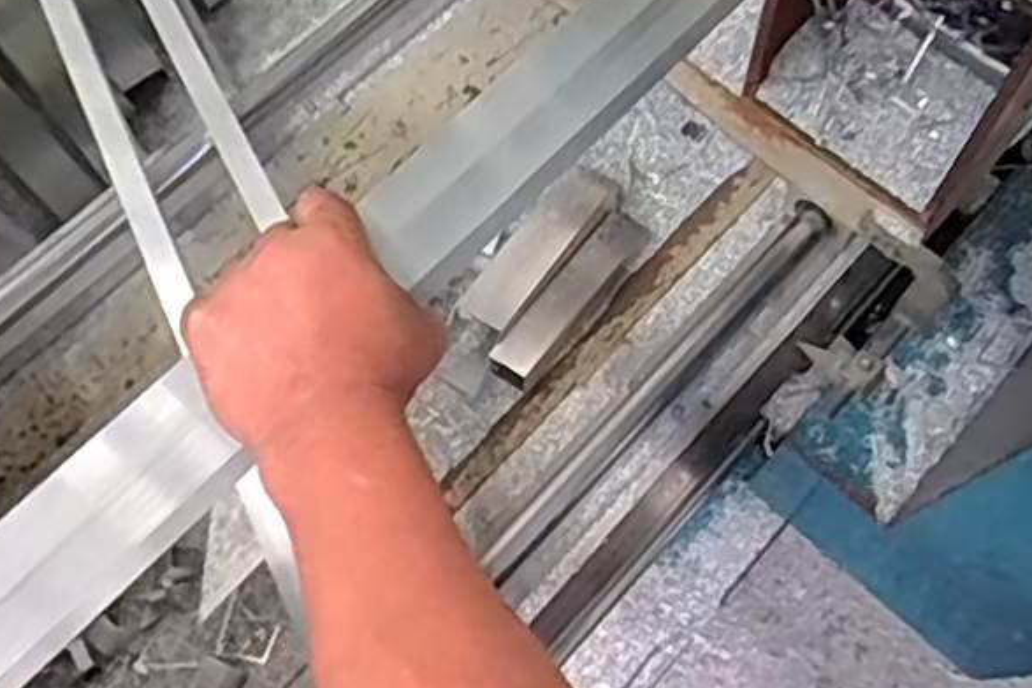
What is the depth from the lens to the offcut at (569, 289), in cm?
100.4
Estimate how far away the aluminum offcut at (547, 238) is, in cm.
101.9
